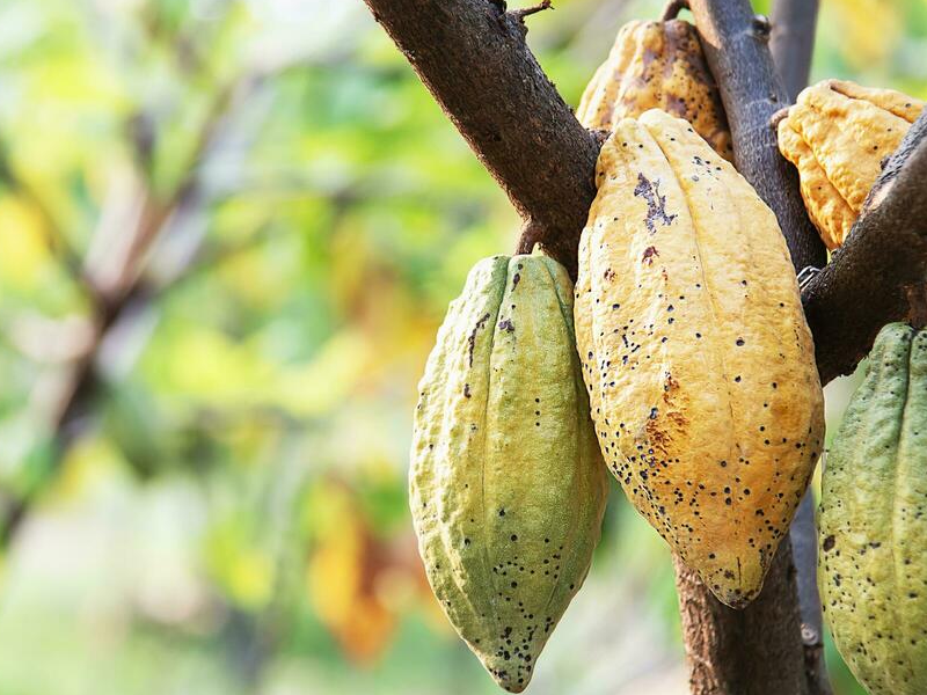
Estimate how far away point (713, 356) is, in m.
0.59
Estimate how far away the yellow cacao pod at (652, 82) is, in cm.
80.9
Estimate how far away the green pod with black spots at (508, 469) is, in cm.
65.3
